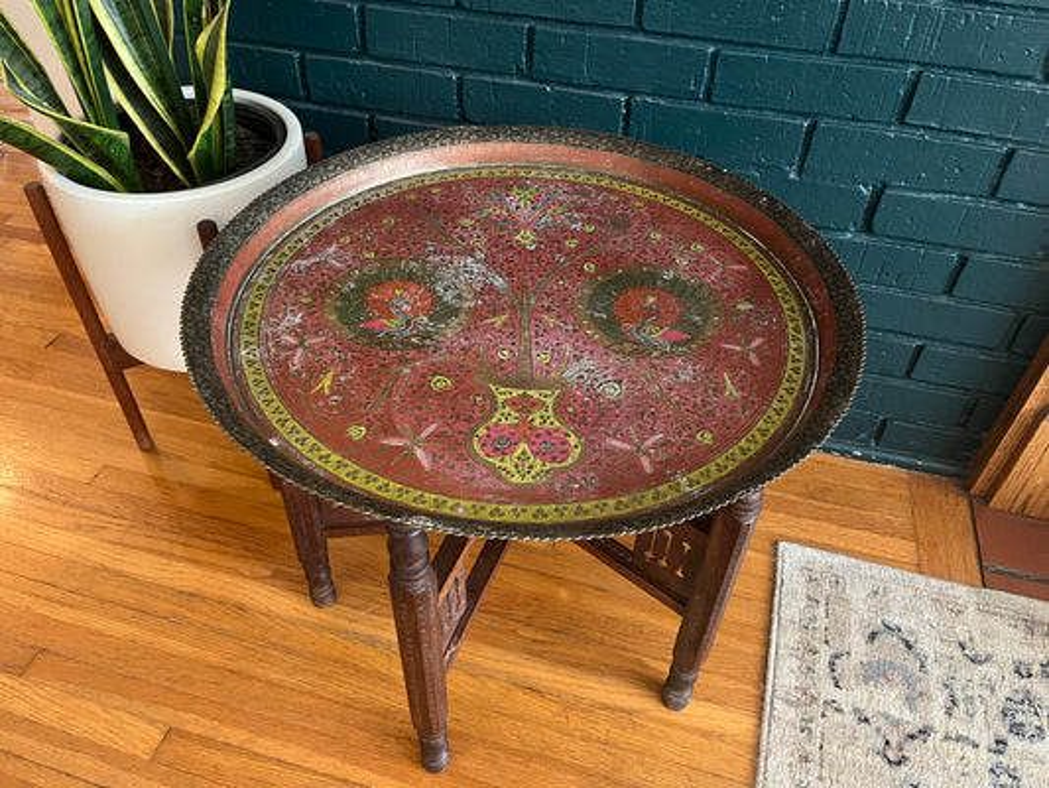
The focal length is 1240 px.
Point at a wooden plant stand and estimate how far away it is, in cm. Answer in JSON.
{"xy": [89, 306], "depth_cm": 145.9}
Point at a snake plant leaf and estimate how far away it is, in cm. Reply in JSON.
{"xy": [148, 121], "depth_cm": 130.0}
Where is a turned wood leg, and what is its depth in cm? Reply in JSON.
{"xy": [420, 641], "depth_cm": 111.0}
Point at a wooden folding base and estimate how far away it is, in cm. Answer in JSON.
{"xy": [457, 591], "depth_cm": 119.3}
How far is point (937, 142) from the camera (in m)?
1.326
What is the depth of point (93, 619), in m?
1.402
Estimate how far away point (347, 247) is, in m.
1.187
